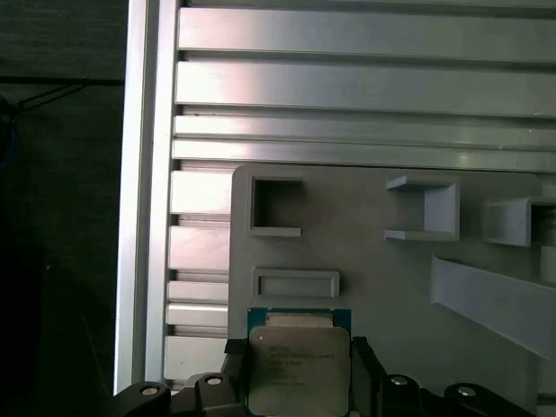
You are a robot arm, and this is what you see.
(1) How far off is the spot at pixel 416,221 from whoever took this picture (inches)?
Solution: around 9.8 in
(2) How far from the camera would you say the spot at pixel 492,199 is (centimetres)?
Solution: around 24.8 cm
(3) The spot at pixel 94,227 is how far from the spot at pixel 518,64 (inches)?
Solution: around 45.1 in
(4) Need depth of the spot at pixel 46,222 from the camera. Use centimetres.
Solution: around 111.0 cm
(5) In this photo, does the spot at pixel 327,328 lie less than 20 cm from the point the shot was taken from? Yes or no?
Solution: yes
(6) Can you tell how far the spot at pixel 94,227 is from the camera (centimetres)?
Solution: around 110.7 cm
